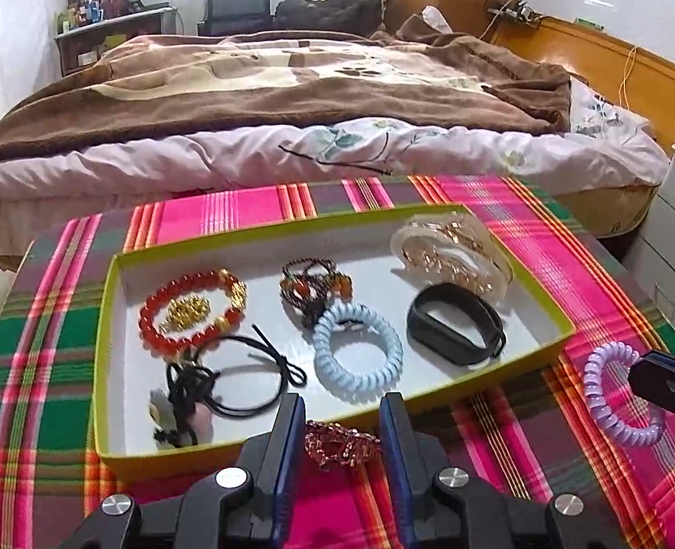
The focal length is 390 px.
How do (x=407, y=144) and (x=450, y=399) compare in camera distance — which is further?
(x=407, y=144)

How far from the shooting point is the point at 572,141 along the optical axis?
81.4 cm

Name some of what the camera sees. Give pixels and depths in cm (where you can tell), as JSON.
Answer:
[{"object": "red bead bracelet", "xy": [190, 307]}, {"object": "shallow green-rimmed tray", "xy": [109, 304], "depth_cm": 20.9}, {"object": "copper-red bracelet", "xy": [343, 445]}, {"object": "bed", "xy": [287, 117], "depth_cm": 66.0}, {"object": "blue spiral band", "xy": [359, 351]}, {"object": "black wristband", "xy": [455, 323]}]

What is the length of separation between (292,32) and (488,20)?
1124mm

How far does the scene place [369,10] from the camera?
2.110 meters

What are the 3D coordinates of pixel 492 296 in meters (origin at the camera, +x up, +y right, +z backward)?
(-0.014, 0.109, -0.255)

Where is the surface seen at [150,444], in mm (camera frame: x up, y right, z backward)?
(-88, -99, -171)

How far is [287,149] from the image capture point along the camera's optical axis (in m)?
0.599

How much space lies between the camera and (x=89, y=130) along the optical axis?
22.08 inches

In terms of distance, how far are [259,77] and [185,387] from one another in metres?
0.932

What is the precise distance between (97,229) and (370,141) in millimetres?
464

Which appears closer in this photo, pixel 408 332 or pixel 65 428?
pixel 65 428

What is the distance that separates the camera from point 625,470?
0.167 metres

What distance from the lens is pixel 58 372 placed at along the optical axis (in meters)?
0.196

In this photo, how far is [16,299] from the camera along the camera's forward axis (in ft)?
0.776

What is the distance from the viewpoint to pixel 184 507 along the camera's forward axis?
65 millimetres

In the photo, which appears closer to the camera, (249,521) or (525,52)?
(249,521)

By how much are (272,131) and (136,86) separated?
434mm
